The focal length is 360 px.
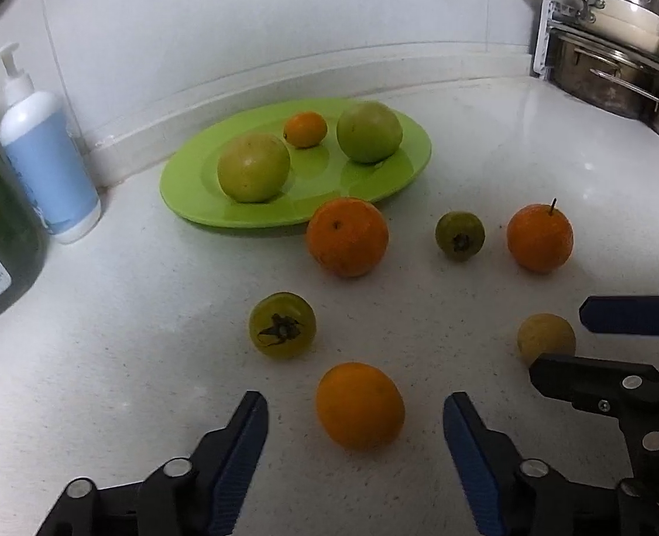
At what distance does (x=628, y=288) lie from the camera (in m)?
0.173

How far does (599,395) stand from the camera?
0.281 feet

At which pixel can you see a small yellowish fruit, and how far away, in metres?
(546, 339), 0.133 metres

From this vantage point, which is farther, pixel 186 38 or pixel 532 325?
pixel 186 38

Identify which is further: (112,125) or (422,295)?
(112,125)

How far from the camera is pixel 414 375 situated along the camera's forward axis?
15.1cm

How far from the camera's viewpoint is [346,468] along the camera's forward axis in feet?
0.406

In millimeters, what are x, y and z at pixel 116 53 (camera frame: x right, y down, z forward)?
(-208, -213, 257)

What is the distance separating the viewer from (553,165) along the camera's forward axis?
28.3 centimetres

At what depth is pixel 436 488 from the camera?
0.372 feet

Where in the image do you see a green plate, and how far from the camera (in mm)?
[407, 166], 247 mm

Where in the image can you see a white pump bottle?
[48,160]

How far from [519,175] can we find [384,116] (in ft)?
0.408

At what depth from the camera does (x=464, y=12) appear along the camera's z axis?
0.416 metres

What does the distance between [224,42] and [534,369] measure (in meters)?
0.387

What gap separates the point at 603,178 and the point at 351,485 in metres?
0.348

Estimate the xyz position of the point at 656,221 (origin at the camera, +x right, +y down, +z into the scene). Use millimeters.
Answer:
(291, -53, 222)

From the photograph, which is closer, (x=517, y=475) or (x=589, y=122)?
(x=517, y=475)

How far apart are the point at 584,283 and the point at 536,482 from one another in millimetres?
168

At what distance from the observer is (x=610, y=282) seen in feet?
0.582
